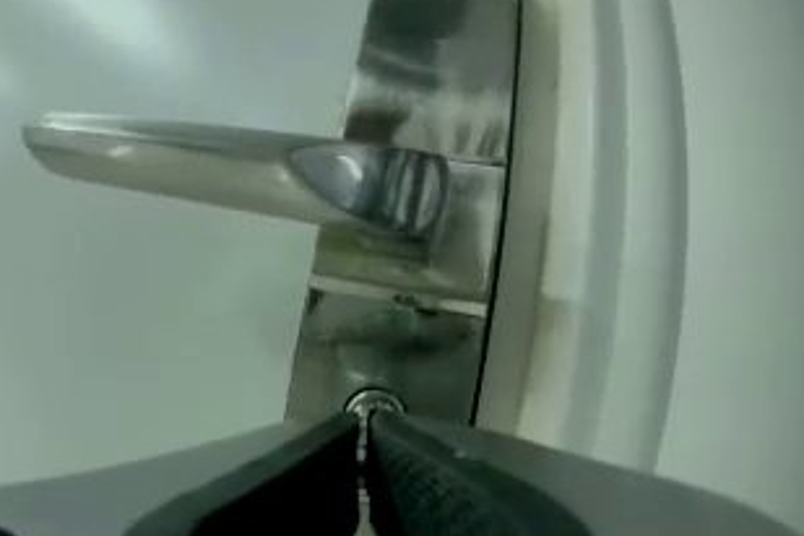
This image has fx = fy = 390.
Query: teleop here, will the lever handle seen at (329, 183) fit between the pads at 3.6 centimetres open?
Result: yes
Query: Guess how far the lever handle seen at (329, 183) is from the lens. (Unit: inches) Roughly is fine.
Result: 3 inches
